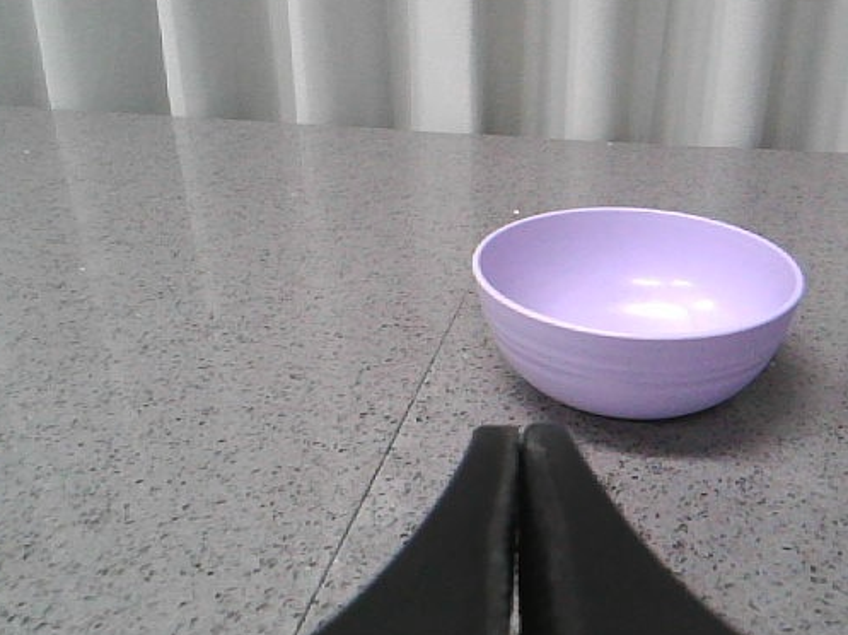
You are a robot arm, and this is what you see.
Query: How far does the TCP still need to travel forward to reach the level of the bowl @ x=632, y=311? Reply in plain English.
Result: The gripper's remaining advance to be level with the bowl @ x=632, y=311 is 26.4 cm.
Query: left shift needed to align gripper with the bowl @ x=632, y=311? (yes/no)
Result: no
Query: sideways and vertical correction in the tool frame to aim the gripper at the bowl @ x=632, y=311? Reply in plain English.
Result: The in-plane displacement from the gripper axis to the bowl @ x=632, y=311 amounts to 5.6 cm to the right and 8.8 cm down.
